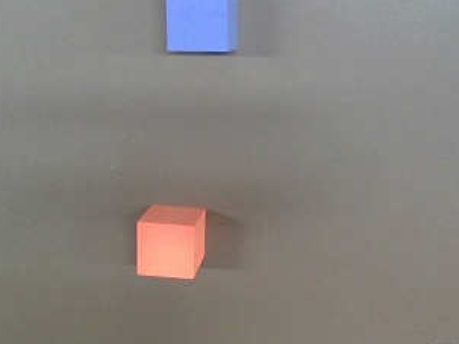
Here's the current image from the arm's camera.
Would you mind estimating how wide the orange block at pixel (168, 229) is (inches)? Around 2.8 in
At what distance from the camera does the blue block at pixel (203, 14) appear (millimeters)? Around 561 mm
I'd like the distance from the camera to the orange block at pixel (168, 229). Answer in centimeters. Around 61.6 cm
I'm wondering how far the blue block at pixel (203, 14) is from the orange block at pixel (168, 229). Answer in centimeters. Around 22.5 cm
